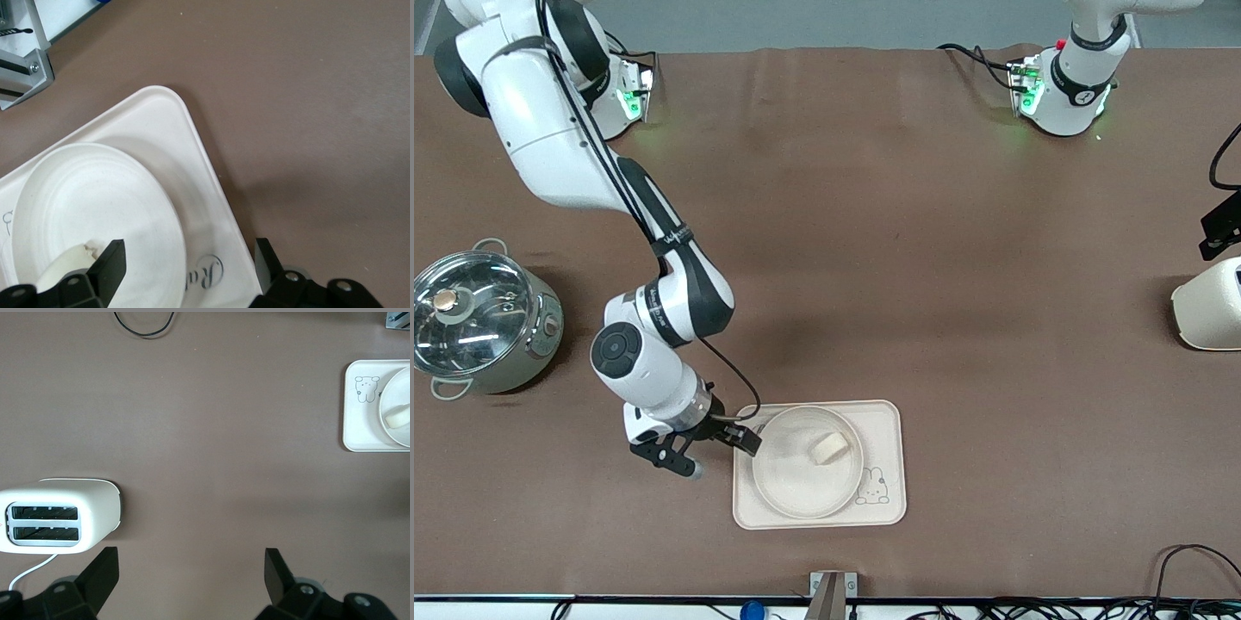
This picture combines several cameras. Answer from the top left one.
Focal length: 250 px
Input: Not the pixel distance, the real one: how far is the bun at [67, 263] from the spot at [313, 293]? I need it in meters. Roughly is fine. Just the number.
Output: 0.23
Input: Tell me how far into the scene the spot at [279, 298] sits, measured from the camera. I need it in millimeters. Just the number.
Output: 89
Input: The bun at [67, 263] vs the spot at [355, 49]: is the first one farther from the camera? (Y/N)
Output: Y
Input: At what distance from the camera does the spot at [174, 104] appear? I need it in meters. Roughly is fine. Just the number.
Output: 0.22
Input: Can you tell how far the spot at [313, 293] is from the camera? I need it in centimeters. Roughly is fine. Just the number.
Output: 10
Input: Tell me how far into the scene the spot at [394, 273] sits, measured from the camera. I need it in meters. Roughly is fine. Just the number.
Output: 0.18
